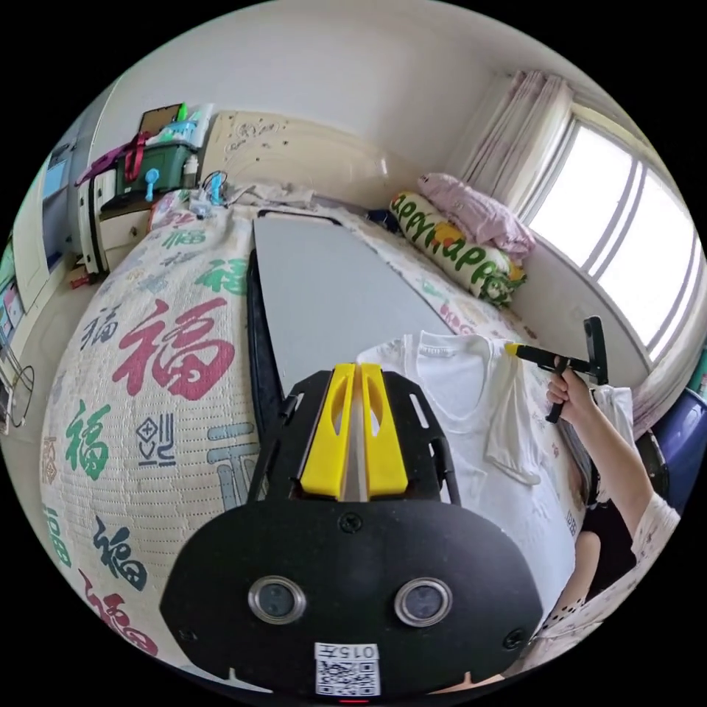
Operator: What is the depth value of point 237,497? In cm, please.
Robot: 29.6
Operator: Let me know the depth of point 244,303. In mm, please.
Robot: 618
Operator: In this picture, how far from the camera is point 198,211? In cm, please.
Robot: 102.1
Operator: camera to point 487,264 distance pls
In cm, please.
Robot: 142.9
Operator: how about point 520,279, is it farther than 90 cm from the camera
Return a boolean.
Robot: True
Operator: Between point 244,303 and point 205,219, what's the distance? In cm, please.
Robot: 111.8
